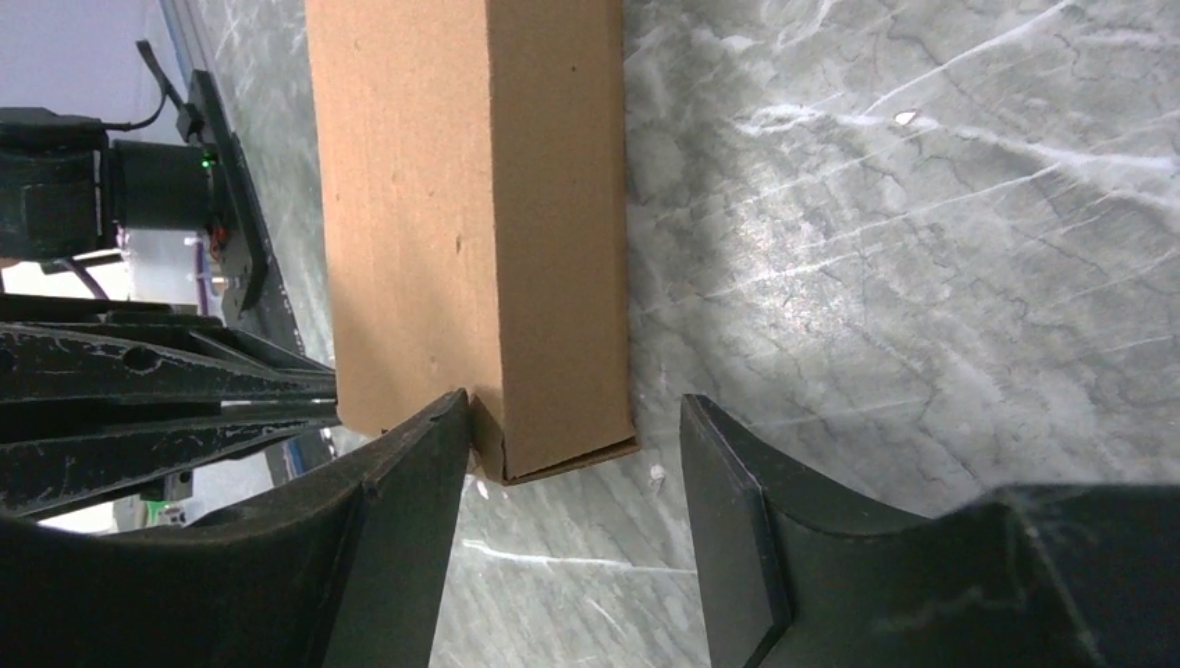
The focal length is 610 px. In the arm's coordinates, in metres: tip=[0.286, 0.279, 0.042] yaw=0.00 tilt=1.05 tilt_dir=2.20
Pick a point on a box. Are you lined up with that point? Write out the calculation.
Box: at (469, 86)
Where the gripper would land if lowered vertically: (577, 406)
Offset right in the image ≈ -0.015 m
Offset up in the image ≈ 0.076 m
Image right, in the arm's axes = (cos(yaw), sin(yaw)) = (cos(0.00), sin(0.00)) = (1.000, 0.000)
Image up, in the arm's axes = (-sin(yaw), cos(yaw)) = (0.000, 1.000)
Move = offset right * image right + offset up * image up = -0.015 * (1.000, 0.000) + 0.076 * (0.000, 1.000) = (-0.015, 0.076) m
Target = tip + move = (0.286, 0.279) + (-0.015, 0.076) = (0.271, 0.355) m
Distance to move = sqrt((-0.015)^2 + 0.076^2) = 0.077 m
Lined up (within 0.02 m)? 0.077 >= 0.02, so no
